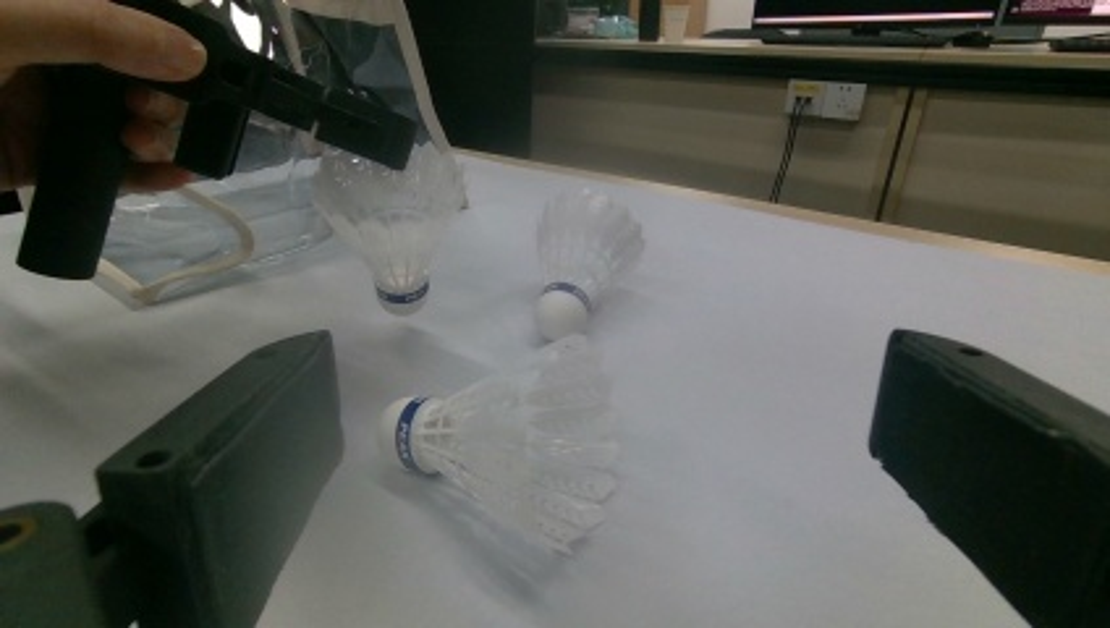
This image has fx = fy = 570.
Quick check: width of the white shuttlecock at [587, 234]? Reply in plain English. About 5.1 cm across.
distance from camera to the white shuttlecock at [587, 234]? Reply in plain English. Around 29.3 cm.
